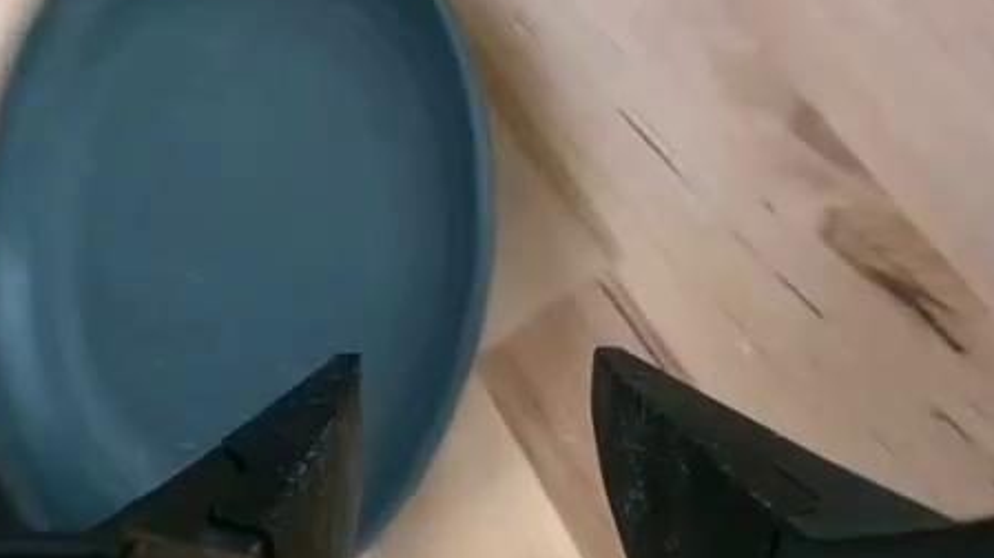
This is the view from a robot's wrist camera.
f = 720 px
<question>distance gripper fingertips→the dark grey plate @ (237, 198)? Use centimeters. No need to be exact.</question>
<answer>12</answer>
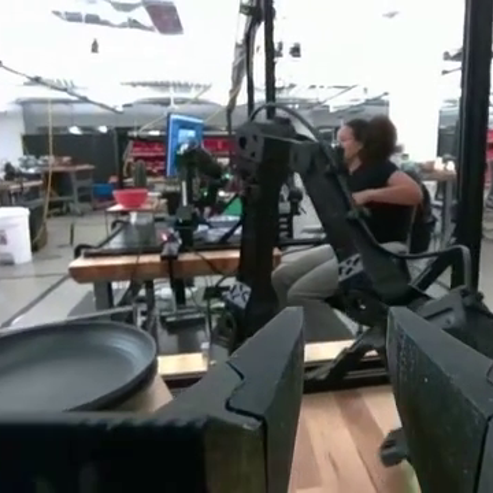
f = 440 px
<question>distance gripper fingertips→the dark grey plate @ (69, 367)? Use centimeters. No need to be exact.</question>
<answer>42</answer>
